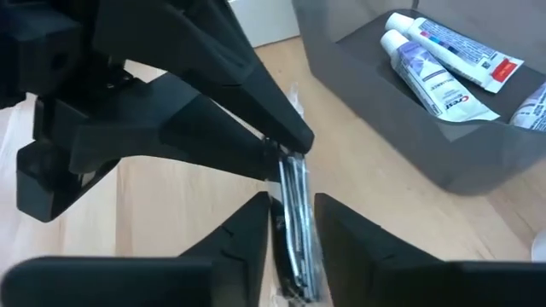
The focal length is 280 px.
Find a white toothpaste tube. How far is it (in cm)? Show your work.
Pixel: (476, 62)
Edge pixels: (386, 23), (509, 77)
Size in the image = √((509 - 386)² + (77 - 23)²) = 134 px
Physical size ≈ 10.0 cm
Distance from the camera = focal length · physical size / size in the image = 280 · 10.0 / 134 = 20.9 cm
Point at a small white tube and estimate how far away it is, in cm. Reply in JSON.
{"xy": [530, 116], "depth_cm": 16.6}
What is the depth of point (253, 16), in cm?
25.6
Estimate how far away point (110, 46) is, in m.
0.08
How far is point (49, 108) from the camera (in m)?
0.10
